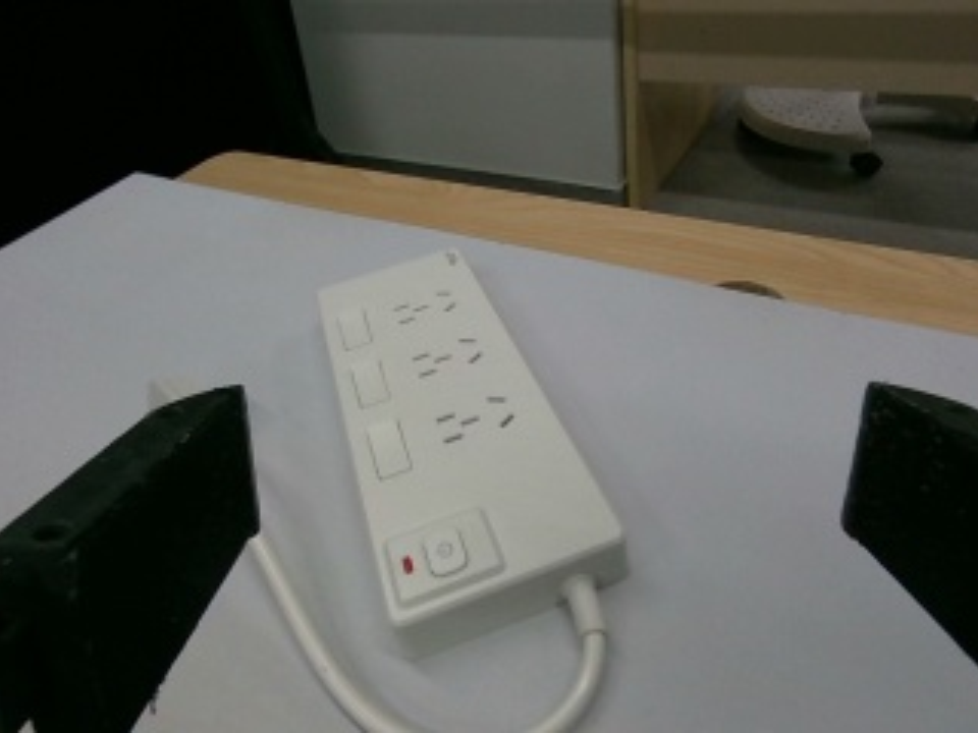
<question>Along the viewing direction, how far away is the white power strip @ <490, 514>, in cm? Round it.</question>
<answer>24</answer>
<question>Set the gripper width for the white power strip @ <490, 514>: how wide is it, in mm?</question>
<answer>83</answer>
